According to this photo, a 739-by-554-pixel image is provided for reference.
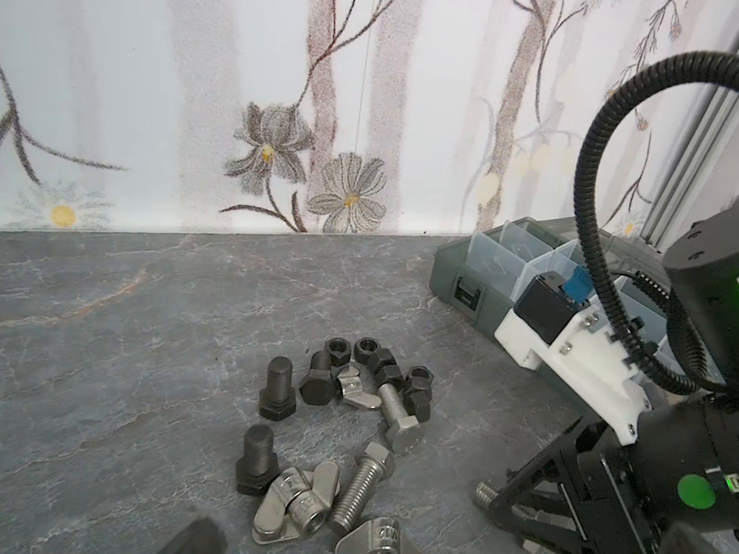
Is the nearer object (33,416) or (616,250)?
(33,416)

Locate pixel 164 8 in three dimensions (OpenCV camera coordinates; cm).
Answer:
(-17.6, -22.1, 43.0)

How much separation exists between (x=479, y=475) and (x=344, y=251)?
0.284 meters

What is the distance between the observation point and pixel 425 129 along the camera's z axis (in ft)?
1.834

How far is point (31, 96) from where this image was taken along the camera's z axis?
43.8 centimetres

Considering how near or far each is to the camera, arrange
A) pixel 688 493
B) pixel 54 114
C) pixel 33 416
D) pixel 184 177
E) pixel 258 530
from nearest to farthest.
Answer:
pixel 688 493, pixel 258 530, pixel 33 416, pixel 54 114, pixel 184 177

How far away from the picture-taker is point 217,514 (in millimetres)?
265

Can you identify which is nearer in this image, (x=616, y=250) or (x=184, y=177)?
(x=184, y=177)

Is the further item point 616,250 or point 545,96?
point 616,250

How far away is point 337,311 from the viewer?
426 millimetres

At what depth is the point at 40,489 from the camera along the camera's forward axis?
0.877 feet

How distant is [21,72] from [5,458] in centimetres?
30.8

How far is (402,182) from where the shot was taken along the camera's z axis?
1.918 ft

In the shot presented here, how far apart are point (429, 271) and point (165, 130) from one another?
0.301 meters

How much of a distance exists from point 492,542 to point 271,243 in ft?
1.156

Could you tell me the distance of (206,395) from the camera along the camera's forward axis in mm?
330

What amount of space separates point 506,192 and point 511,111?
0.112m

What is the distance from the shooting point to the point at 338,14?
469mm

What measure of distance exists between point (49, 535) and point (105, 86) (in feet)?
1.162

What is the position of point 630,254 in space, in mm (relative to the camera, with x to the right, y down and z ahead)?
(417, -34, 644)

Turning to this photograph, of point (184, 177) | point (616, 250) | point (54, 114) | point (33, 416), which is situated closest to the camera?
point (33, 416)

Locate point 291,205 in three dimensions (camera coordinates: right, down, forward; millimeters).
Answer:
(-88, -80, 555)

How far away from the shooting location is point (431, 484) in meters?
0.294
